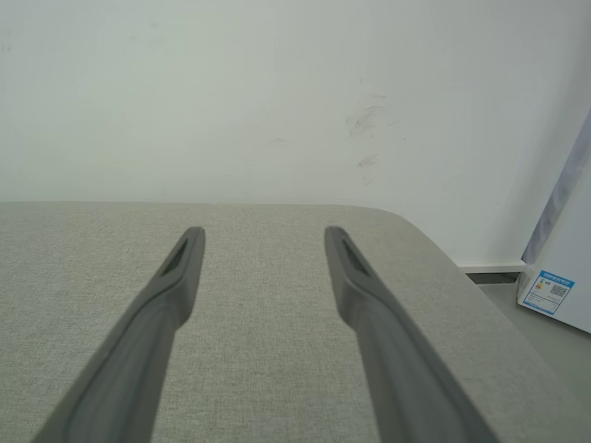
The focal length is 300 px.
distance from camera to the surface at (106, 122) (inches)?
23.6

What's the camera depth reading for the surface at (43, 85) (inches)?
21.6

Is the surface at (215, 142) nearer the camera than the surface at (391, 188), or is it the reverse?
surface at (215, 142)

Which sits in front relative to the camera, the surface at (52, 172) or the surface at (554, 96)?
surface at (52, 172)

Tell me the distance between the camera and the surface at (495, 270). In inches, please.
36.9

